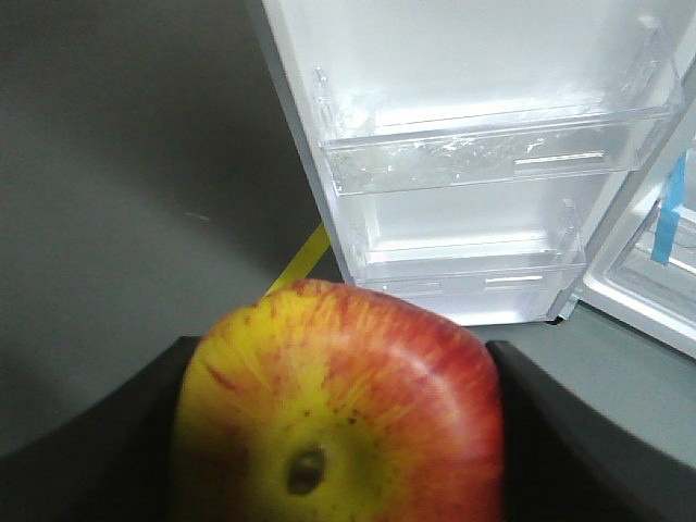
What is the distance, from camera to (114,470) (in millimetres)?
75

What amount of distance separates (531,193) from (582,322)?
560 mm

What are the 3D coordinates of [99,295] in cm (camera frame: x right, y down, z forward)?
(-59.9, 13.1, 129.2)

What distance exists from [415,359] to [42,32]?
2.112m

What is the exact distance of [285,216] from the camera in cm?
132.6

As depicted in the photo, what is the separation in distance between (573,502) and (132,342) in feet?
4.179

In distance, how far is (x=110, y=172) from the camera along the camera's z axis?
1471 mm

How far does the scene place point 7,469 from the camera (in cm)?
7.2

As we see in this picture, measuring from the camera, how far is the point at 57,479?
7.1 cm

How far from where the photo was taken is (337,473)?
9.4 centimetres

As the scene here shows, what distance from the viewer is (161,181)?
1.434 meters

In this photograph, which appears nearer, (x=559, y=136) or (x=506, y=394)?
(x=506, y=394)

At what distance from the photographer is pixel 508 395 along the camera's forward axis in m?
0.102

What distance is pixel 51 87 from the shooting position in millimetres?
1661

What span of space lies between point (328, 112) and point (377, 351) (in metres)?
0.403

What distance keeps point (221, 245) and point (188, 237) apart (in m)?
0.091

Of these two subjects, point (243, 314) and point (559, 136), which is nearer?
point (243, 314)

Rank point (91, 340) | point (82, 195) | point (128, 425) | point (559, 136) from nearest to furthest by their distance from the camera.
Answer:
point (128, 425), point (559, 136), point (91, 340), point (82, 195)

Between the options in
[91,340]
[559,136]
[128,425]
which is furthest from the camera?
[91,340]

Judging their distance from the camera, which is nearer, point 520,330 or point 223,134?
point 520,330

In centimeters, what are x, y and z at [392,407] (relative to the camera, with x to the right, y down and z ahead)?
(0.8, 2.9, 9.5)

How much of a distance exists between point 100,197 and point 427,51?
1224 mm

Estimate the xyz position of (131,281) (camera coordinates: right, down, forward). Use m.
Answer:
(-0.527, 0.097, 1.300)
